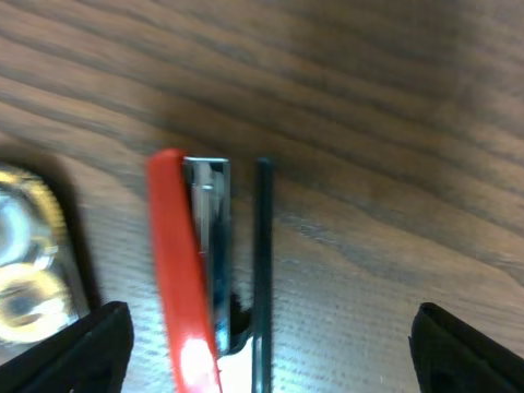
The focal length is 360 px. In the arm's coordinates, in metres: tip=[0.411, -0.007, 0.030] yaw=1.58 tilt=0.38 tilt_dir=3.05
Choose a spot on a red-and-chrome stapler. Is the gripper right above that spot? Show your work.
Red-and-chrome stapler: pixel (218, 345)
Spot straight below the gripper: (261, 276)
Offset right in the image ≈ -0.014 m
Offset up in the image ≈ -0.020 m
Image right, in the arm's axes = (cos(yaw), sin(yaw)) = (cos(1.58), sin(1.58)) = (-0.009, 1.000)
Image up, in the arm's axes = (-sin(yaw), cos(yaw)) = (-1.000, -0.009)
Move = offset right × image right + offset up × image up = -0.014 × (-0.009, 1.000) + (-0.020) × (-1.000, -0.009) = (0.020, -0.014) m
Target = tip + move = (0.411, -0.007) + (0.020, -0.014) = (0.431, -0.021) m
Distance to move = √(0.020² + (-0.014)²) = 0.024 m
Lined up (within 0.02 m)? 0.024 ≥ 0.02, so no
